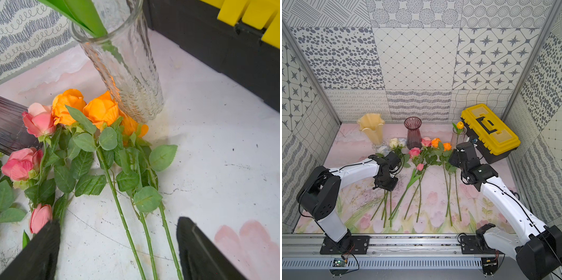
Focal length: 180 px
### In the direction the gripper is pointing, how far off is the orange flowers seen at column 101, row 110 (cm)? A rough figure will do. Just the number.
20

### Measure the sideways offset of the orange flowers seen at column 101, row 110 from the jaws. [cm] A rough figure will do.
left 3

